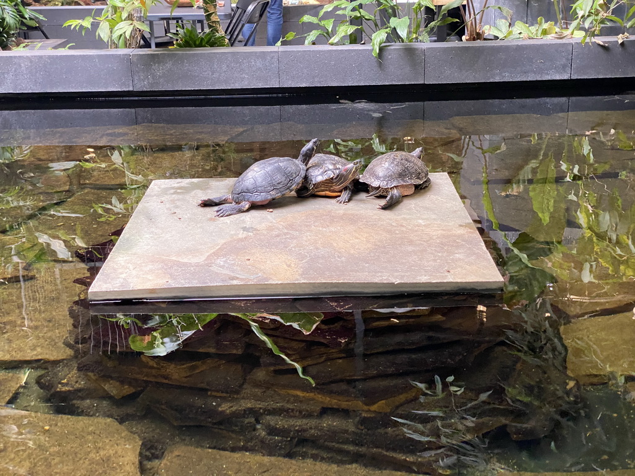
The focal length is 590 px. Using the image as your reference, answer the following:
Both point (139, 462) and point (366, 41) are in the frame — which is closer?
point (139, 462)

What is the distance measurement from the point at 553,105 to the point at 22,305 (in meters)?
5.91

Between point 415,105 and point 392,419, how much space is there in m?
5.34

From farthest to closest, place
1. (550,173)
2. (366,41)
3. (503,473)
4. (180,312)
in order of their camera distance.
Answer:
(366,41) → (550,173) → (180,312) → (503,473)

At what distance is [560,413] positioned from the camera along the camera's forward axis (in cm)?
218

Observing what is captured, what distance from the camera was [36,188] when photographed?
14.7 feet

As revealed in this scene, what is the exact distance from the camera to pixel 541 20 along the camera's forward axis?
7.47m

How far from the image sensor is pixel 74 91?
7211 millimetres

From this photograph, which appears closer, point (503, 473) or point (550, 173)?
point (503, 473)

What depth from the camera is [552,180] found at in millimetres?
4383

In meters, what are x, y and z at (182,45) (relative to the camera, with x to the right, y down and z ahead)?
(-1.71, -2.43, 7.45)

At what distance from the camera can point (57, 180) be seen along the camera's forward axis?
4656 millimetres

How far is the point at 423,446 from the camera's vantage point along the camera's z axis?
205cm

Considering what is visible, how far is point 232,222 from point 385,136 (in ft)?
8.49

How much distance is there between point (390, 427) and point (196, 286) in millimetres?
1220

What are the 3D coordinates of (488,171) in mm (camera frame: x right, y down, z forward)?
(1329, -514, 4598)

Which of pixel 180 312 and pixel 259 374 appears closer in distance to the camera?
pixel 259 374

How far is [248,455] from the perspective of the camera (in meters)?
2.04

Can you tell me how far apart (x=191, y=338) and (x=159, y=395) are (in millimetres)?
381

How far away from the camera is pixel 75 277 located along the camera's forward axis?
3215mm

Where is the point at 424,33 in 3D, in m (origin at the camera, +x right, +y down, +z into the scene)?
(1.34, -2.55, 7.38)

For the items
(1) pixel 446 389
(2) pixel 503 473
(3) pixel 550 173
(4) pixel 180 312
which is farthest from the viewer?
(3) pixel 550 173

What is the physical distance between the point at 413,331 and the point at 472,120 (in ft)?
13.1
